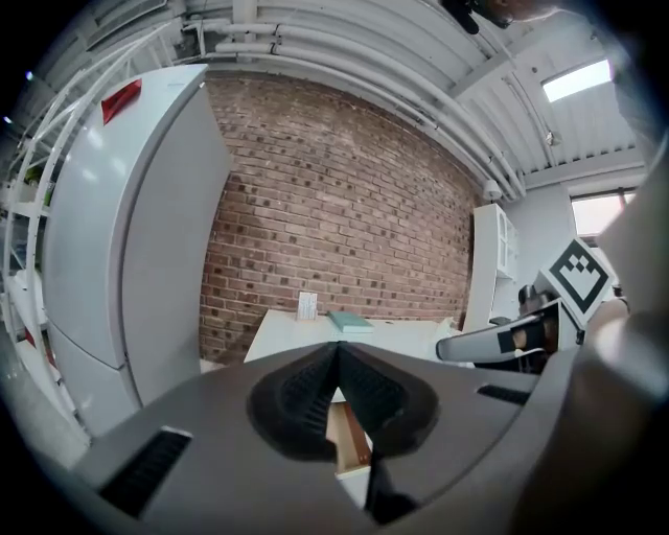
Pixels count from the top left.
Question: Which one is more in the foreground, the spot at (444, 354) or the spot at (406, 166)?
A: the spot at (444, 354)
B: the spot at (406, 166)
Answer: A

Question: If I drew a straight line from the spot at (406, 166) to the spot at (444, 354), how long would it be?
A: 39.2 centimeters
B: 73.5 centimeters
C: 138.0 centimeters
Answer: C

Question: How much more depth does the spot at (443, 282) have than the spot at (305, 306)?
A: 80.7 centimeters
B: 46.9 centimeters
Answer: B

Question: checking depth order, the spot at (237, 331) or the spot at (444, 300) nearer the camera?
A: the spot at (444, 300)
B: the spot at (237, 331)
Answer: B

